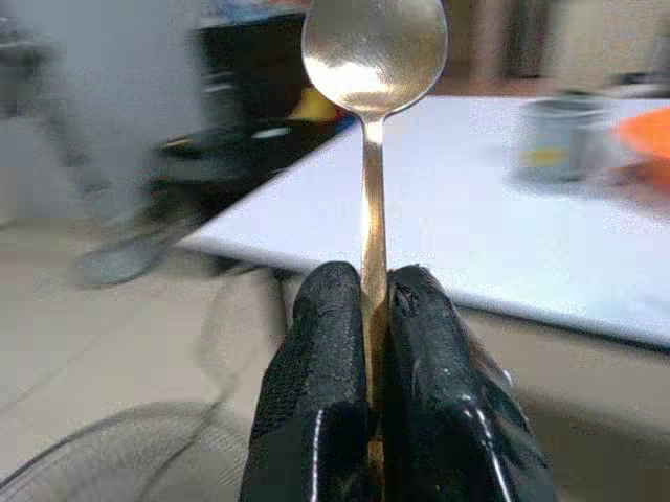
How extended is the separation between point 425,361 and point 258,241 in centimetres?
39.1

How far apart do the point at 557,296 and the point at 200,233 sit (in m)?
0.368

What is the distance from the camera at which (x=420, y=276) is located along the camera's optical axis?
0.086 metres

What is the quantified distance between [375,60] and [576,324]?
265 millimetres

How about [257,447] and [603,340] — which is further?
[603,340]

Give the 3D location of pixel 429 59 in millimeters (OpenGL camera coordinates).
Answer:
(25, 54, -120)

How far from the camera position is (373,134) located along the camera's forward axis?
125mm

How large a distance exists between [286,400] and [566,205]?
0.463m

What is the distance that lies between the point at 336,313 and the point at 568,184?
49.0cm

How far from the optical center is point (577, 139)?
46.6cm

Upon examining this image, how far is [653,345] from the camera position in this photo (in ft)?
0.943

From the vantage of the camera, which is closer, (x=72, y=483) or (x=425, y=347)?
(x=425, y=347)

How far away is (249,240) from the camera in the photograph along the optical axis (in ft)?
1.463

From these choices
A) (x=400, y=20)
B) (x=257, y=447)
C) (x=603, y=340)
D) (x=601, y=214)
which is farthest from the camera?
(x=601, y=214)

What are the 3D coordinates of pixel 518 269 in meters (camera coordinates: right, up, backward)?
(0.153, -0.015, -0.365)

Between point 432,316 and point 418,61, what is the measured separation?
0.083 metres

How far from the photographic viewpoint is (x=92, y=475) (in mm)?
461

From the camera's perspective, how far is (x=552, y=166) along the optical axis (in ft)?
1.643

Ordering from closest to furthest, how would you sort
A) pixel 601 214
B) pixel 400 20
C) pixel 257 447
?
pixel 257 447 → pixel 400 20 → pixel 601 214

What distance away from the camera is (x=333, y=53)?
5.13 inches

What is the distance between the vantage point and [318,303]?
2.91 inches

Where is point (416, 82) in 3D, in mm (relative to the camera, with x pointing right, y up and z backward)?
(22, 48, -121)

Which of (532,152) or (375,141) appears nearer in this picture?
(375,141)
